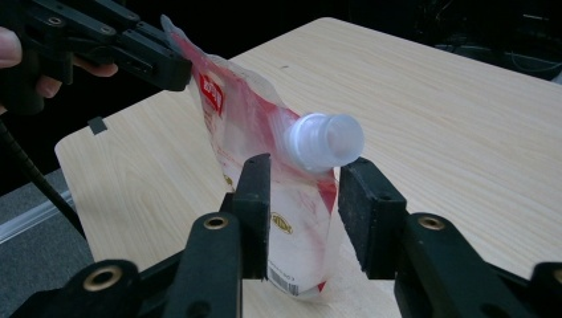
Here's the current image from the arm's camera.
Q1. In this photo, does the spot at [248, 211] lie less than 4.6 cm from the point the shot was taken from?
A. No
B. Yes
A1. A. No

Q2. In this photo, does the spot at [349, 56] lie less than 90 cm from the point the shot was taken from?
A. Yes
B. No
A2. A. Yes

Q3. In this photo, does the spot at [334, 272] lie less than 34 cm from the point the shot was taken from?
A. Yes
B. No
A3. A. Yes

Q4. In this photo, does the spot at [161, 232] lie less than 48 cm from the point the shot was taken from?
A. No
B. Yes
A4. B. Yes

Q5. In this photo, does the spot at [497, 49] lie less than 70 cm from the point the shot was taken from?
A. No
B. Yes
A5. A. No

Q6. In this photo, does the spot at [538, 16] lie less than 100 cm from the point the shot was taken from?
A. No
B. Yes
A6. A. No

